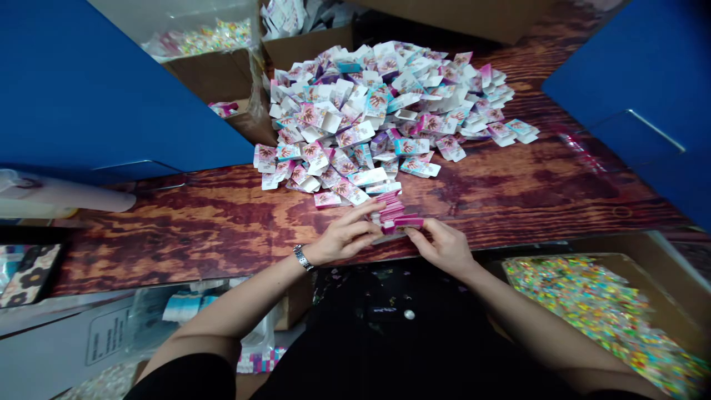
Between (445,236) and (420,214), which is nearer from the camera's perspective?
(445,236)

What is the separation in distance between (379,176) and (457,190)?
0.186 metres

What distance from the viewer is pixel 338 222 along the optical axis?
0.263 m

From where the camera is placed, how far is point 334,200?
1.290ft

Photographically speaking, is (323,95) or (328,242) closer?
(328,242)

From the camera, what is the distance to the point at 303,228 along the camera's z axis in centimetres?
39.1

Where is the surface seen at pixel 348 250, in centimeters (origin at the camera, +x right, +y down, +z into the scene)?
(-0.2, 9.9, 25.4)

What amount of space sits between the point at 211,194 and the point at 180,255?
197 millimetres

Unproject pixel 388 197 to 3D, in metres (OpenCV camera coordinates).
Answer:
(0.064, -0.004, 0.287)

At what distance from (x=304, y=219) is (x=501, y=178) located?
0.469m

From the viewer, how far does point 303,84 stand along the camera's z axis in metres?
0.408

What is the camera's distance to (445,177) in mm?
410

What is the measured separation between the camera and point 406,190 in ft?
1.329

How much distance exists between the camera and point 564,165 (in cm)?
39.7

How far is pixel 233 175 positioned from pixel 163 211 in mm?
213

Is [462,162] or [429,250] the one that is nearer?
[429,250]

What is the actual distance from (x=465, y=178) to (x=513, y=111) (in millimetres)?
315

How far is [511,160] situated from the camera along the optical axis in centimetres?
41.3

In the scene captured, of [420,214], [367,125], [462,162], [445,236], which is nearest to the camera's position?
[445,236]

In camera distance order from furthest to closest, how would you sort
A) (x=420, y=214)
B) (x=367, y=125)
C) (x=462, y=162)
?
(x=462, y=162) > (x=420, y=214) > (x=367, y=125)

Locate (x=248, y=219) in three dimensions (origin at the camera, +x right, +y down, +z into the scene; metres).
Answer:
(-0.242, 0.064, 0.412)

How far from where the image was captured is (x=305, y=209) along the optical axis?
1.342 feet

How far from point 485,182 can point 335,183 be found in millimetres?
345
